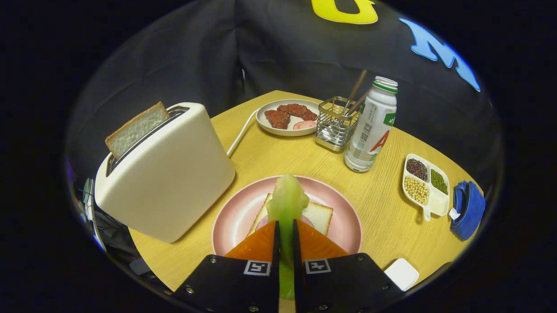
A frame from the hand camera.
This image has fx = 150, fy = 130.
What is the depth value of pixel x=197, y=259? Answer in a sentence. Relative to the camera, pixel x=197, y=259 sits at a depth of 15.6 cm.
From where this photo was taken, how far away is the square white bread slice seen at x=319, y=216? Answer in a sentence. The square white bread slice seen at x=319, y=216 has a depth from the camera of 18.2 cm.
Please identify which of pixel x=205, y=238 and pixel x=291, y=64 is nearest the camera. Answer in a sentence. Of pixel x=205, y=238 and pixel x=291, y=64, nearest the camera position is pixel x=205, y=238.
